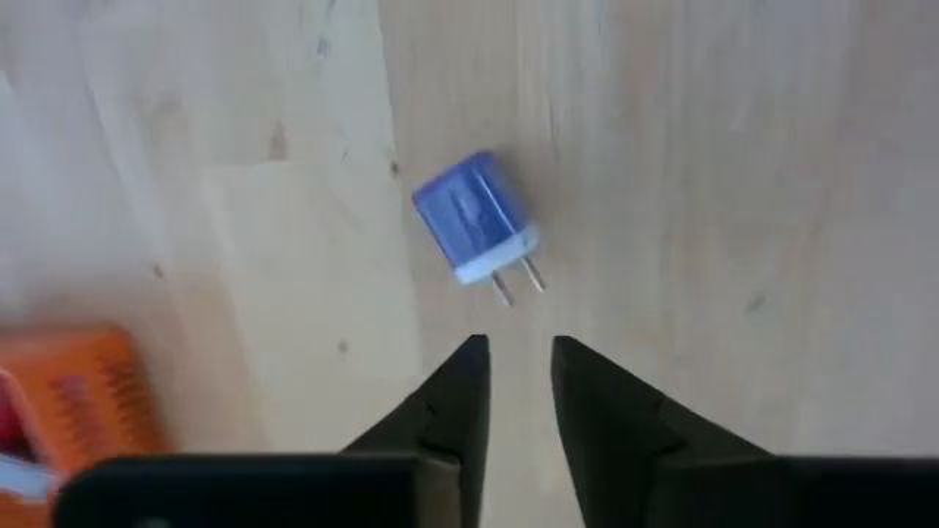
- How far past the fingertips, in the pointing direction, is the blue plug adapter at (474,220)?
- Approximately 0.051 metres.
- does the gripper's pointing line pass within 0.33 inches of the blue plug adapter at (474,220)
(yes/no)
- No.
